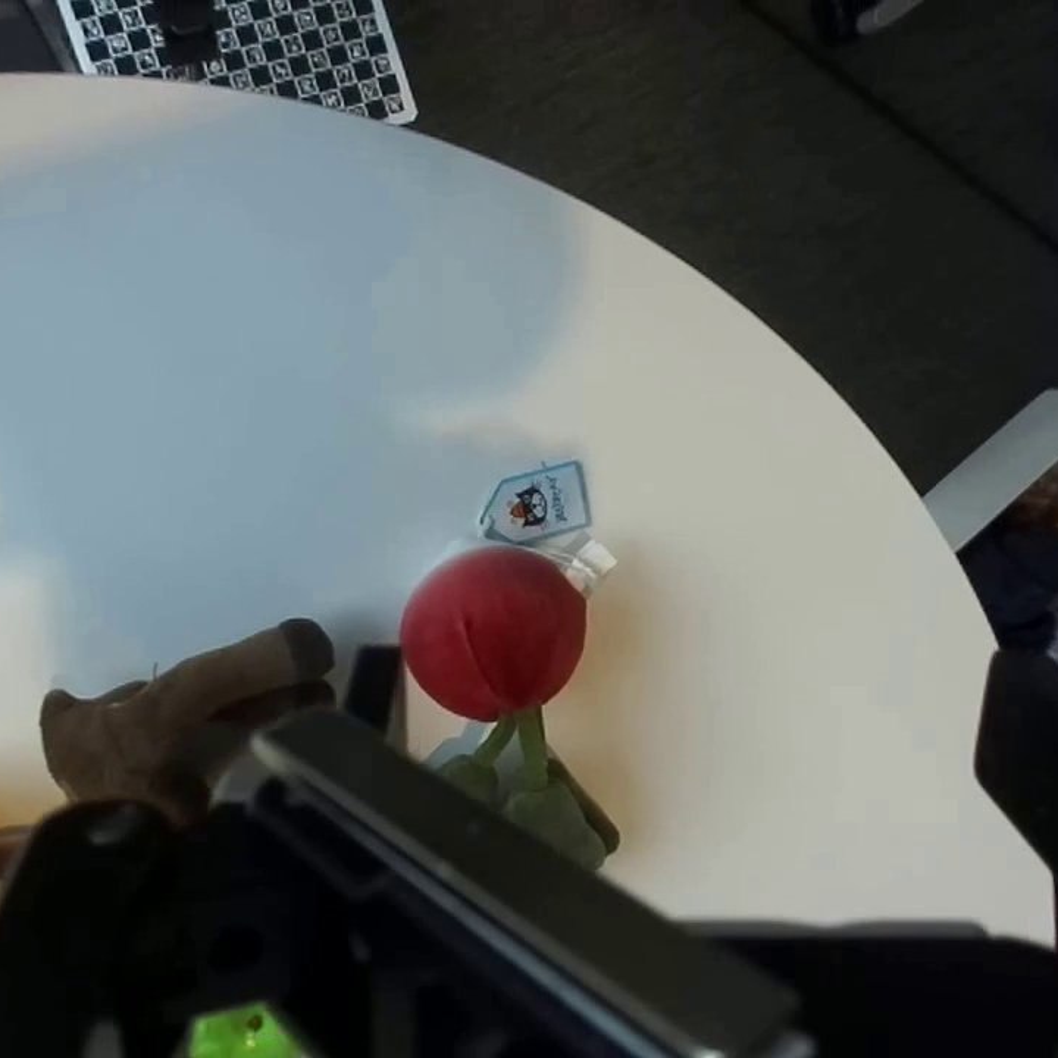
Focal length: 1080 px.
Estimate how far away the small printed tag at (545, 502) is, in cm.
50.6
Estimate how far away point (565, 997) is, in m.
0.078
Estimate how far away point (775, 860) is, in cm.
55.9
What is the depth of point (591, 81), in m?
1.142
